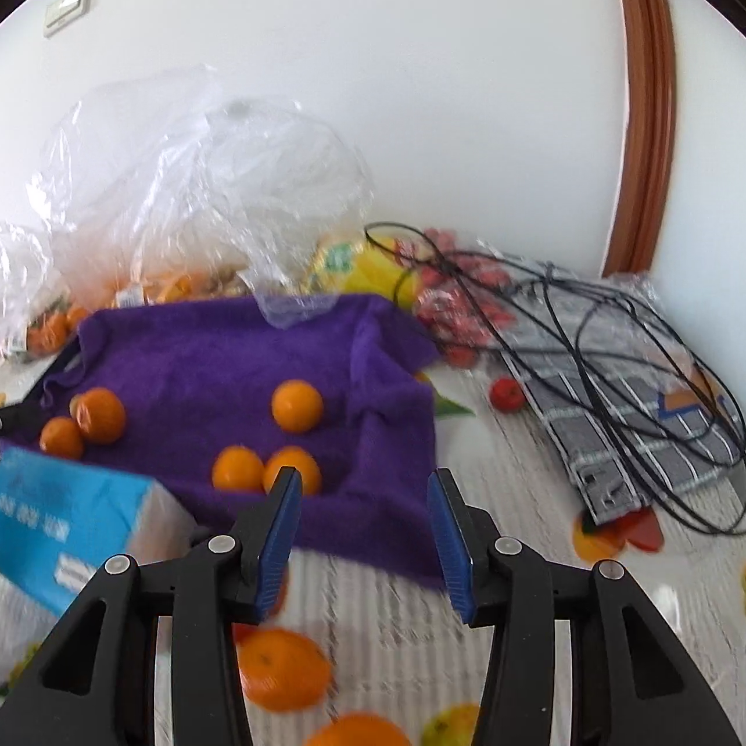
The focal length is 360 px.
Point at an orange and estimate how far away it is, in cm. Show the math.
Pixel: (294, 403)
Edges: (297, 380), (297, 433)
Size in pixels = 433 − 380 = 53 px
Real size ≈ 3.5 cm
Depth = focal length × real size ÷ size in pixels = 360 × 3.5 ÷ 53 = 23.8 cm
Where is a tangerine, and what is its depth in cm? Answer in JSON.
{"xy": [97, 408], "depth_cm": 21.1}
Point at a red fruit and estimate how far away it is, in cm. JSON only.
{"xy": [508, 395], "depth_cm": 24.8}
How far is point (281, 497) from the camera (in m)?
0.097
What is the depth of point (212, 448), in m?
0.230
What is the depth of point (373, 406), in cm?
21.0
